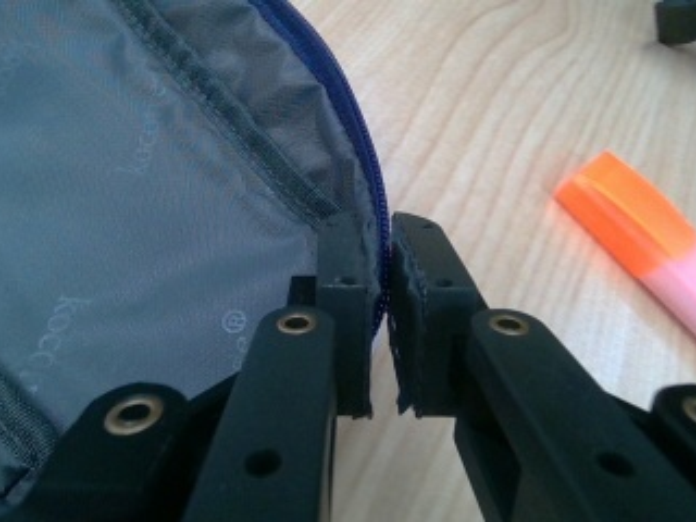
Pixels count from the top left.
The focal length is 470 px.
The depth of the orange cap at pixel [629, 212] exceeds that of the case at pixel [103, 164] by 2.1 centimeters.
The depth of the spot at pixel [386, 77] exceeds that of the spot at pixel [349, 199] by 5.7 centimeters.
The depth of the spot at pixel [527, 33] exceeds that of the spot at pixel [601, 277] by 4.2 centimeters.
distance from the orange cap at pixel [629, 212] to the spot at pixel [527, 33] is roughly 9.5 centimeters
The vector from the spot at pixel [362, 77] to the case at pixel [103, 164] has a length of 9.7 centimeters.
